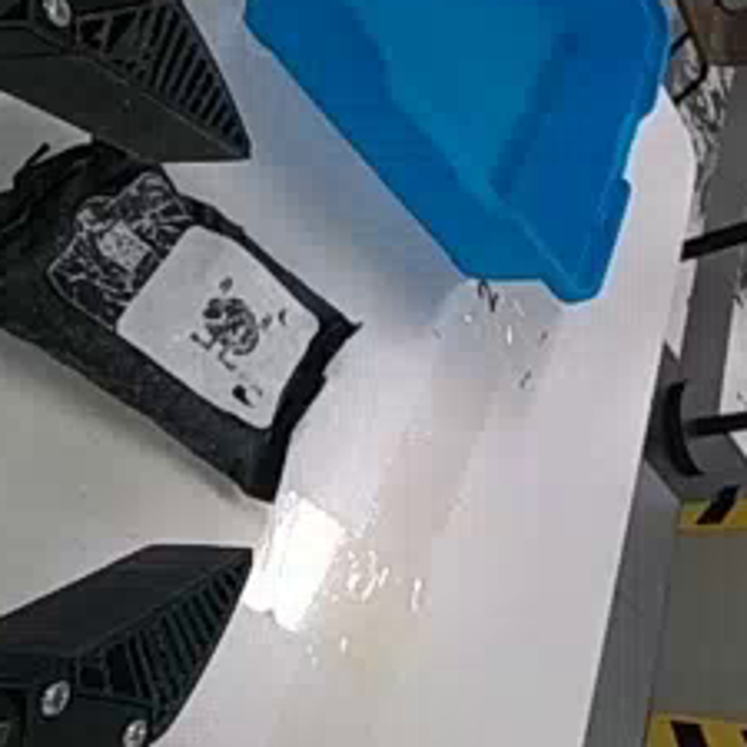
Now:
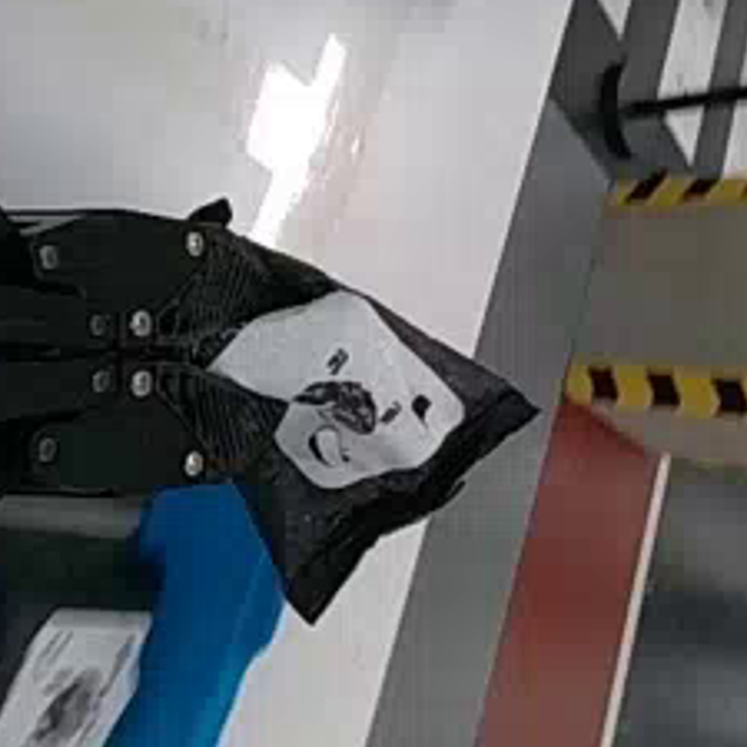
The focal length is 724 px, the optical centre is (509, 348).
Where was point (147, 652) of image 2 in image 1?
out of view
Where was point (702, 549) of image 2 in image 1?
out of view
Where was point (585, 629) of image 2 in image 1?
out of view
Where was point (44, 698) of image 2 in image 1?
out of view
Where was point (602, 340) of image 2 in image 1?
[687, 687]
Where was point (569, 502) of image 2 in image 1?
out of view
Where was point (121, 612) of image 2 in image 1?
out of view
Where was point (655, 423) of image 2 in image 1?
out of view
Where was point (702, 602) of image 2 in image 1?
out of view
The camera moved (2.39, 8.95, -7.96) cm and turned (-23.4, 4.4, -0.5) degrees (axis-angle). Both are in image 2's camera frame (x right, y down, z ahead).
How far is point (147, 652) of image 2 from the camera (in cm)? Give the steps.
Match in image 1: out of view, so can't triangulate
Depth by eye ~ 32.3 cm
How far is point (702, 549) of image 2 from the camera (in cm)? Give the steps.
Match in image 1: out of view, so can't triangulate
Depth by eye ~ 341.5 cm
